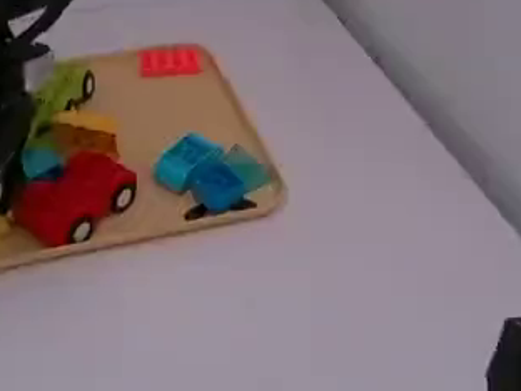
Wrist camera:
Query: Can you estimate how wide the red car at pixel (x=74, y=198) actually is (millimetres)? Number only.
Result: 52
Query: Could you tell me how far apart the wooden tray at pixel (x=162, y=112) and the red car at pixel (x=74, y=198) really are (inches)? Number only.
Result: 6.4
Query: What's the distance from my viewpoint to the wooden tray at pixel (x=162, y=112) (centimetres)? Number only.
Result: 65.2
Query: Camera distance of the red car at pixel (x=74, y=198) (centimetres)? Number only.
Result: 52.0
